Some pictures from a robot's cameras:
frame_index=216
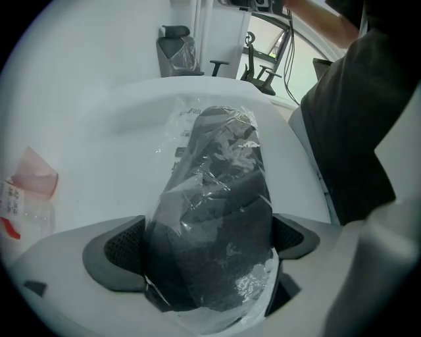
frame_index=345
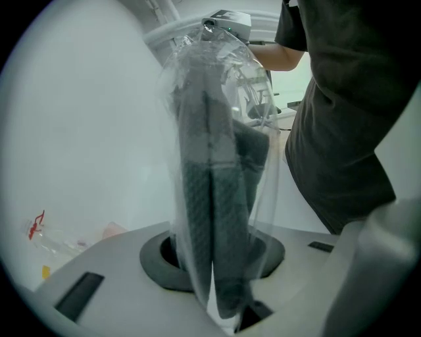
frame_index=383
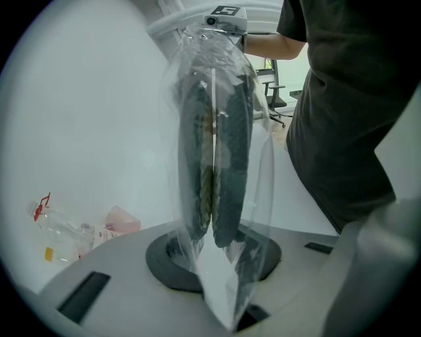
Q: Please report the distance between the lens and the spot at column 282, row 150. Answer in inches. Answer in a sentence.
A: I'd estimate 11.6 inches.
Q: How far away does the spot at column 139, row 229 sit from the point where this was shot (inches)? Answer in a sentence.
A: Its depth is about 10.7 inches.
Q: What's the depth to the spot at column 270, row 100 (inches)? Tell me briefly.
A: Close to 50.6 inches.
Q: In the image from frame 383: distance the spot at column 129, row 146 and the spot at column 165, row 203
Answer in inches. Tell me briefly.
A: roughly 12.6 inches
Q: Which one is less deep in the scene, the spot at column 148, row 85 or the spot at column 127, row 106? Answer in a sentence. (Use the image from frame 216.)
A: That would be the spot at column 127, row 106.
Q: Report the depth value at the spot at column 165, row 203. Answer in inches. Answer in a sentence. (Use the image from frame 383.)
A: Its depth is about 12.3 inches.
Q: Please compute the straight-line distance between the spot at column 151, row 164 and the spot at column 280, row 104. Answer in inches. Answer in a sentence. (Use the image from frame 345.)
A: It comes to 106.9 inches.
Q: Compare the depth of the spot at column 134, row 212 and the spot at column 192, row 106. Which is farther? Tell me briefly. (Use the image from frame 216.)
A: Probably the spot at column 192, row 106.
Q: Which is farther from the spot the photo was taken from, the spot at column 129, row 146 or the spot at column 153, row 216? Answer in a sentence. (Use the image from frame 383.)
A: It's the spot at column 129, row 146.
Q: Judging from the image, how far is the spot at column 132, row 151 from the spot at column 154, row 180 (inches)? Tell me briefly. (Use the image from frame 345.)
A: Around 7.4 inches.
